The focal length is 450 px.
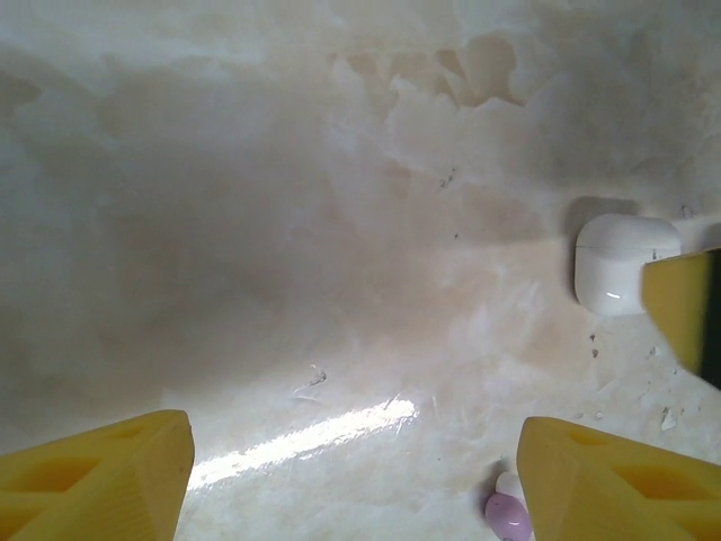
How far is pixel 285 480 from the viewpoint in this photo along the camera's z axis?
0.453 ft

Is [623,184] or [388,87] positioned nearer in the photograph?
[388,87]

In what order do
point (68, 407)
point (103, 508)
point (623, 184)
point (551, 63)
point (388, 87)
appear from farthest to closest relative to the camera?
point (623, 184) > point (551, 63) > point (388, 87) > point (68, 407) > point (103, 508)

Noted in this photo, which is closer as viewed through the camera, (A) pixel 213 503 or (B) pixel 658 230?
(A) pixel 213 503

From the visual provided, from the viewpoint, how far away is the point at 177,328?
0.121 meters

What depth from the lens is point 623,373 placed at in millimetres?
221

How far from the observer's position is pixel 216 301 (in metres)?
0.125

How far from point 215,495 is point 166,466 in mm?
53

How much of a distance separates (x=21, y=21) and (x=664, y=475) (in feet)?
0.518

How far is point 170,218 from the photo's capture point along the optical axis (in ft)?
0.389

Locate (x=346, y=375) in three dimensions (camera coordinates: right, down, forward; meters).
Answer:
(-0.002, 0.034, 0.147)

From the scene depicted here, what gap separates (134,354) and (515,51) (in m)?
0.174

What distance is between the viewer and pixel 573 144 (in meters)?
0.194

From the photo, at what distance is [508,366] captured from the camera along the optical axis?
7.16 inches

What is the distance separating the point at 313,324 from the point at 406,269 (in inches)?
1.52

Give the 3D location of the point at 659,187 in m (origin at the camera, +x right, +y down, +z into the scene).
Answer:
(0.159, -0.045, 0.228)

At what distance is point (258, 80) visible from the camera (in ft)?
0.419

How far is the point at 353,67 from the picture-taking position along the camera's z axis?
14.2 cm

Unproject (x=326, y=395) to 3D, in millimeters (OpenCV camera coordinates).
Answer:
(-9, 39, 143)

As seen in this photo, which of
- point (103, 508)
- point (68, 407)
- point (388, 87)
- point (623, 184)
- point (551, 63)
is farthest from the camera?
point (623, 184)

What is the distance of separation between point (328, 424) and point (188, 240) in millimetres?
73

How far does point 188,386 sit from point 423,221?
9.3 cm

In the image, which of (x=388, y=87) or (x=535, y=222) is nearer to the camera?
(x=388, y=87)
